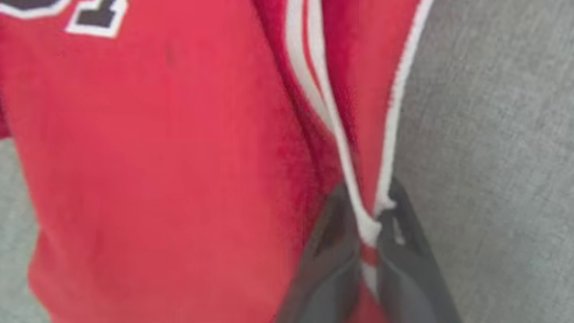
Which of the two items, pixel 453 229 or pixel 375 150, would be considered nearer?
pixel 375 150

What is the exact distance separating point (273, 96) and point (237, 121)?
0.035ft

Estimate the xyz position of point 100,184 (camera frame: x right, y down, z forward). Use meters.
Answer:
(-0.046, 0.006, 0.119)

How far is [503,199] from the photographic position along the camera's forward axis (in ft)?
0.371

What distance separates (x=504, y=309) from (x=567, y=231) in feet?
0.098

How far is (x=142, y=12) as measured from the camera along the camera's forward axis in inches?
4.56

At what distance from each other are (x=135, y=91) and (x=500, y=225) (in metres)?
0.105

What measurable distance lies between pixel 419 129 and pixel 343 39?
0.117 ft

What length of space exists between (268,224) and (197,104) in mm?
34

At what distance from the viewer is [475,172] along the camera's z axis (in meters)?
0.115

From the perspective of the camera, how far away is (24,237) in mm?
157

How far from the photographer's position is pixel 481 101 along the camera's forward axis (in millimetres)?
115

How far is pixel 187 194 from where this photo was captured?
111 millimetres

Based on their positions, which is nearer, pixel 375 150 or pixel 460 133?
pixel 375 150

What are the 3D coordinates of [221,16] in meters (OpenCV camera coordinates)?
(-0.016, -0.036, 0.111)

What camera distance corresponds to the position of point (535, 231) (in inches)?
4.36

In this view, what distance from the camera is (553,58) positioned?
4.34 inches

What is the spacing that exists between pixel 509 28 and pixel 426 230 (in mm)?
65

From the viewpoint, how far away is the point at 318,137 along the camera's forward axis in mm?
113

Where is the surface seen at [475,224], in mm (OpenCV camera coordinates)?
(54, 18, 115)
